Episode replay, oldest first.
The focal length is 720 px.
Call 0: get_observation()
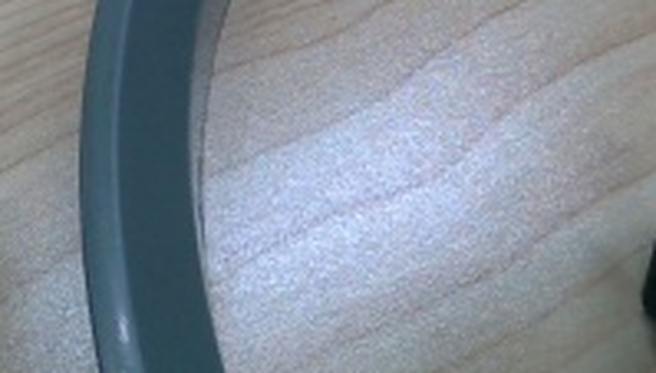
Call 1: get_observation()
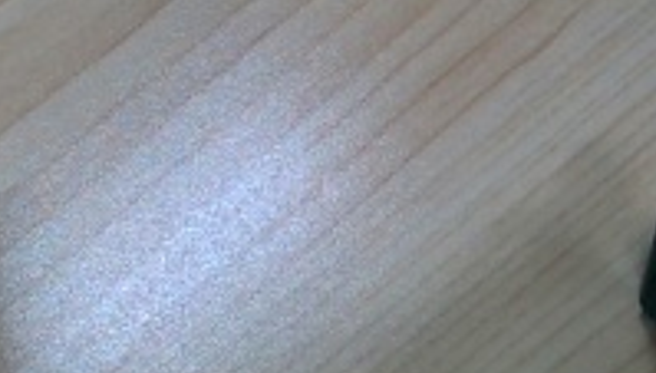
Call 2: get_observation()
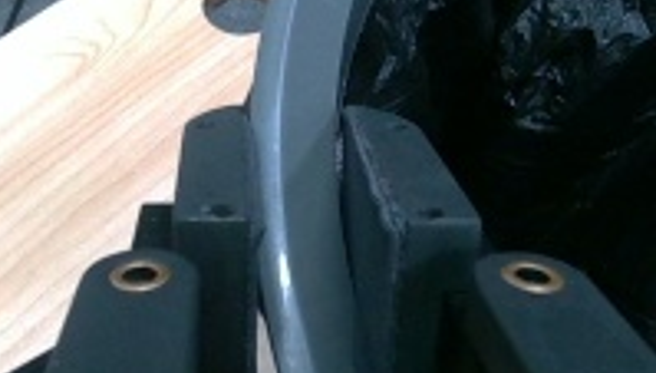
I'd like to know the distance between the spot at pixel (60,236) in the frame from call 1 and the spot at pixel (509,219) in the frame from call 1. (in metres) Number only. 0.063
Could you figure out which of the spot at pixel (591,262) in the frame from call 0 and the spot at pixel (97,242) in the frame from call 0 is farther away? spot at pixel (591,262) in the frame from call 0
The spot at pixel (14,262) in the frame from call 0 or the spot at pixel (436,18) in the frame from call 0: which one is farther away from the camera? spot at pixel (436,18) in the frame from call 0
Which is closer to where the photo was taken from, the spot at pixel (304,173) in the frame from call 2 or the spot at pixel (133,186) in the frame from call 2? spot at pixel (304,173) in the frame from call 2
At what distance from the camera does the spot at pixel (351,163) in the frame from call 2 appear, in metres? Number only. 0.096
